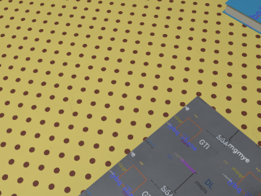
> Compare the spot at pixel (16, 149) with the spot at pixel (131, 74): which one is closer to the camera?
The spot at pixel (16, 149)
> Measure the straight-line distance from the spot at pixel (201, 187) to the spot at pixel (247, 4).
~233mm
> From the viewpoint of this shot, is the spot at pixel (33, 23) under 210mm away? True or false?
False
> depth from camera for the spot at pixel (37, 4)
~392mm
